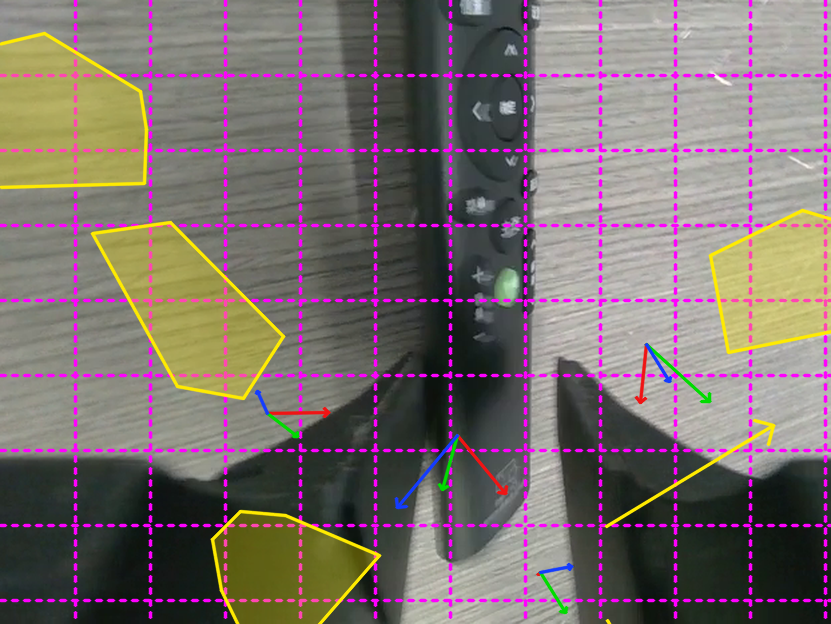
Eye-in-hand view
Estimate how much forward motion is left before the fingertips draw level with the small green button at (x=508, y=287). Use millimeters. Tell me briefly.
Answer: 5 mm from the fingertips.
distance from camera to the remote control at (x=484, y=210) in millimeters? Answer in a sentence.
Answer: It's about 123 mm away.
